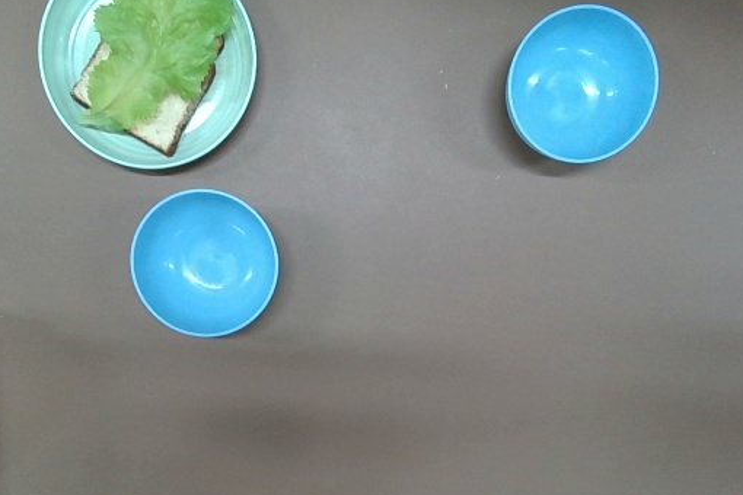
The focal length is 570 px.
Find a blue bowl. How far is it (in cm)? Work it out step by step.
Pixel: (580, 90)
Edges: (582, 5), (582, 162)
Span in pixels = 162 - 5 = 157 px
Physical span ≈ 13.6 cm
Depth = focal length × physical span / span in pixels = 570 × 13.6 / 157 = 49.4 cm
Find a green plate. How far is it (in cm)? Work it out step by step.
Pixel: (69, 40)
Edges: (40, 63), (255, 63)
Span in pixels = 255 - 40 = 215 px
Physical span ≈ 19.9 cm
Depth = focal length × physical span / span in pixels = 570 × 19.9 / 215 = 52.8 cm
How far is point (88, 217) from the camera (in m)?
0.560
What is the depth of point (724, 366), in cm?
58.6
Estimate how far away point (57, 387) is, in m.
0.584
